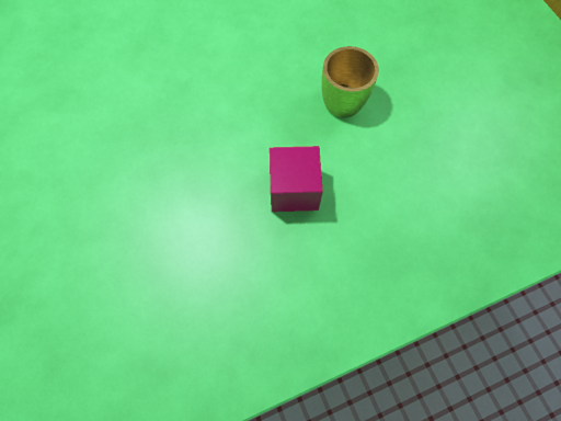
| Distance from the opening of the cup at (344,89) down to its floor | 0.05 meters |
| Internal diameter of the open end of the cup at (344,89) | 0.05 meters |
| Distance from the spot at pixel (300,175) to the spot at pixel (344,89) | 0.10 meters |
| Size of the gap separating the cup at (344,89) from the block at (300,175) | 0.06 meters |
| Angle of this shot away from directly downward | 21° |
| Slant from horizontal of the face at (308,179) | 0° |
